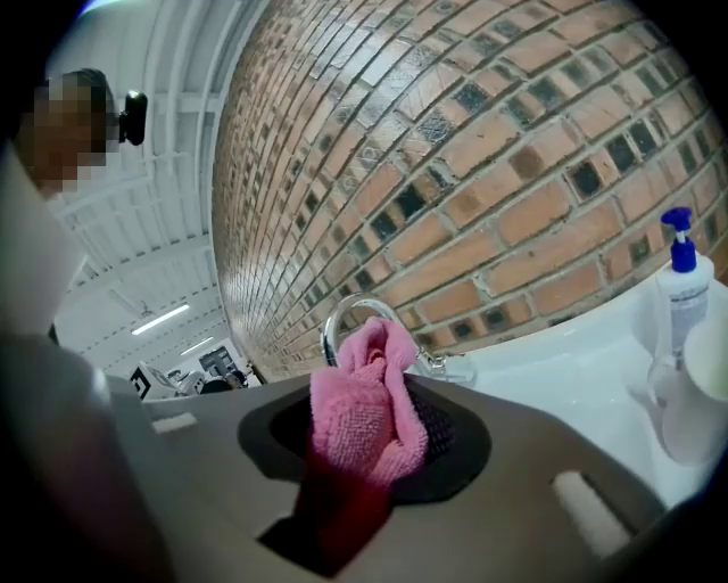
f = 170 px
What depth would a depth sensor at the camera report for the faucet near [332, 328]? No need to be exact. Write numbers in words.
twenty-one centimetres
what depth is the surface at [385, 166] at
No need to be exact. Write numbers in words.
twenty-six centimetres
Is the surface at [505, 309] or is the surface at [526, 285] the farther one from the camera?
the surface at [505, 309]
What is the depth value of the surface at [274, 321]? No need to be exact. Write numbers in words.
ninety-three centimetres
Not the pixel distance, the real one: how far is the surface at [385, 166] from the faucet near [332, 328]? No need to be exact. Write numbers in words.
twenty-eight centimetres
